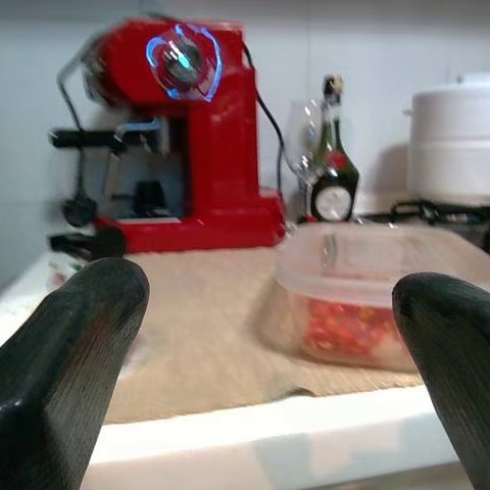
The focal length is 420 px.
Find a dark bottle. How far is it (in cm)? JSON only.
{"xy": [334, 189], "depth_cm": 67.7}
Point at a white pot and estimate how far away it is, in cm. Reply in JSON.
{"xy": [482, 147], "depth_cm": 58.9}
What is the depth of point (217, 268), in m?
0.472
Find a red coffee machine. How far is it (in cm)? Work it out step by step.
Pixel: (180, 74)
Edge pixels: (176, 22), (191, 248)
Apparent size = sqrt((191 - 176)^2 + (248 - 22)^2) = 226 px
Actual size: about 27.6 cm
Distance from the camera = focal length * actual size / apparent size = 420 * 27.6 / 226 = 51.3 cm
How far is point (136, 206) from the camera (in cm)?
65.9
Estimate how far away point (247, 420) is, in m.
0.212
